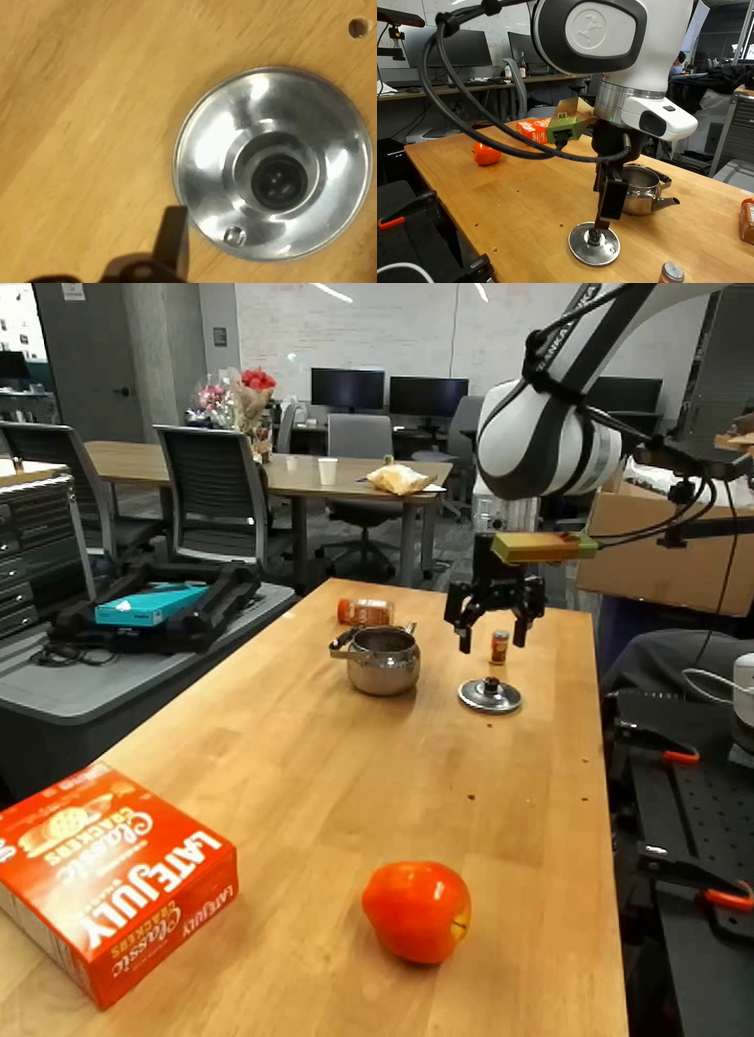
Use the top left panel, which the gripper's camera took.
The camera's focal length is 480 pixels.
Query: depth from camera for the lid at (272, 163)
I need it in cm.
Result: approximately 20.8cm
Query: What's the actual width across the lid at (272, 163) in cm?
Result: approximately 9.4cm
